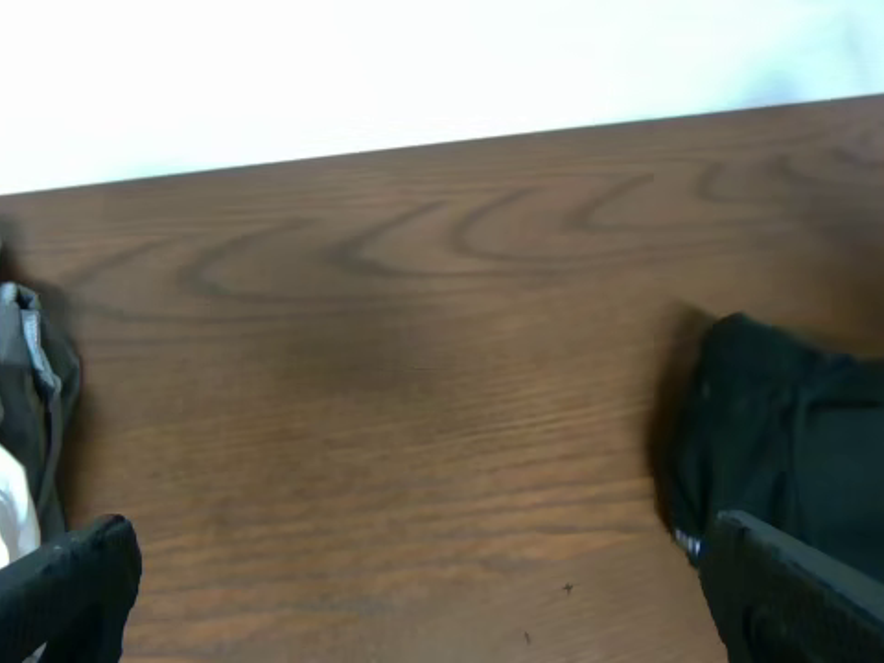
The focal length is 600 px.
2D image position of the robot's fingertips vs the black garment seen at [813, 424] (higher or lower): lower
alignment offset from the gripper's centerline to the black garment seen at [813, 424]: right 23.9 cm, down 13.8 cm
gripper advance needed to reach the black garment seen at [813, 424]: 23.1 cm
